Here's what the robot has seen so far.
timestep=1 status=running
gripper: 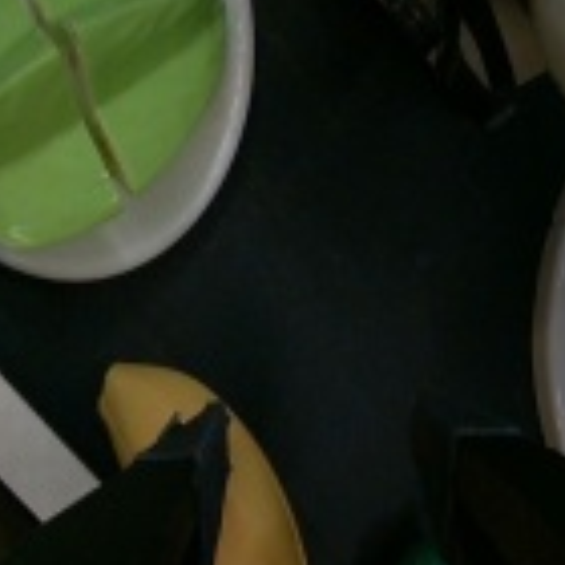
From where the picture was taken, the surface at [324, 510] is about 20.3 cm away.
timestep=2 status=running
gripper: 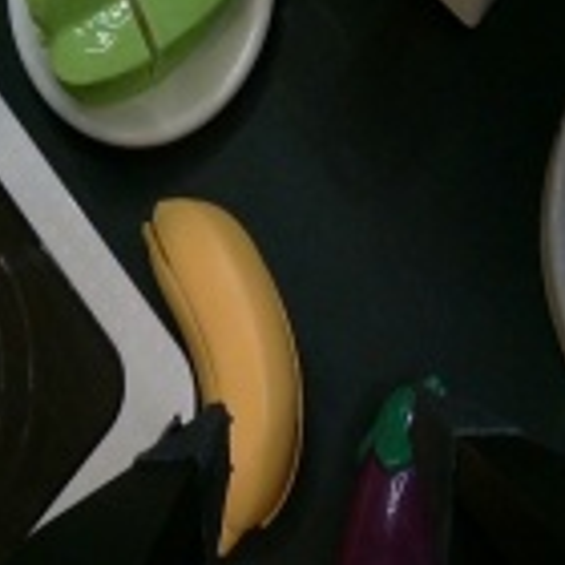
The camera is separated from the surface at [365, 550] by 19.1 cm.
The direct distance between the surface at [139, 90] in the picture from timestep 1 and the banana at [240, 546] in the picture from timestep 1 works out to 9.1 cm.
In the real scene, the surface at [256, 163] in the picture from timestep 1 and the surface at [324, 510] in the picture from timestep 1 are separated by 8.6 cm, point to point.
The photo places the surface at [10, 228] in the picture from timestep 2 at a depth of 20.9 cm.
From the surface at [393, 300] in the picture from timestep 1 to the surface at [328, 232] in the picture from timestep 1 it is 2.8 cm.
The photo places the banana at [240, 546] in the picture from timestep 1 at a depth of 16.5 cm.
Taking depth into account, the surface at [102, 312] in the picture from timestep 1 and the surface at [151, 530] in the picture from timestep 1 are 10.8 cm apart.
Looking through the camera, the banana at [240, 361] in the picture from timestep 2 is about 20.1 cm away.
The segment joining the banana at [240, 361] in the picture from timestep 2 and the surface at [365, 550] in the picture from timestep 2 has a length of 5.9 cm.
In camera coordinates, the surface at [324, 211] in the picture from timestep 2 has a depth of 24.0 cm.
